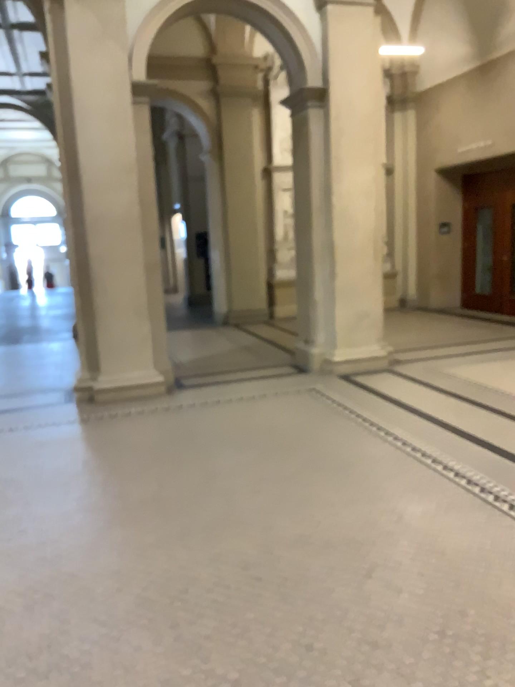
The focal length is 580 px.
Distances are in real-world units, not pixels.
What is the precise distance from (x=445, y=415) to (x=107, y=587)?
317cm

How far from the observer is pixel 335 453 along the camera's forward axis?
13.8 feet

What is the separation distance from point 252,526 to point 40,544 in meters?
1.14

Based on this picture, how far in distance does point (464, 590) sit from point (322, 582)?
2.04 feet

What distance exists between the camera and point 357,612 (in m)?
2.44

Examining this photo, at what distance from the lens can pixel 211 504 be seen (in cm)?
350

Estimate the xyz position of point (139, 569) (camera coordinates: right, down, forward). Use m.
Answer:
(-0.57, 1.13, 2.83)

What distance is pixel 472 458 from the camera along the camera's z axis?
13.0ft

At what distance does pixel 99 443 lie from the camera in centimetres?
464

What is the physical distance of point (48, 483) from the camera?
3906 millimetres

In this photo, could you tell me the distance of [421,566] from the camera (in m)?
2.75

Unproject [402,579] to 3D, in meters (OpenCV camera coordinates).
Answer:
(0.67, 1.11, 2.65)

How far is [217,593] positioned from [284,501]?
0.96 m

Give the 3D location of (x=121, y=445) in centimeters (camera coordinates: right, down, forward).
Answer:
(-106, 86, 456)

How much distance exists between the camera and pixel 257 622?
2.41 m

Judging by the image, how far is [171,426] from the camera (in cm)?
495

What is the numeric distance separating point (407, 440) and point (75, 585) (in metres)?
2.62
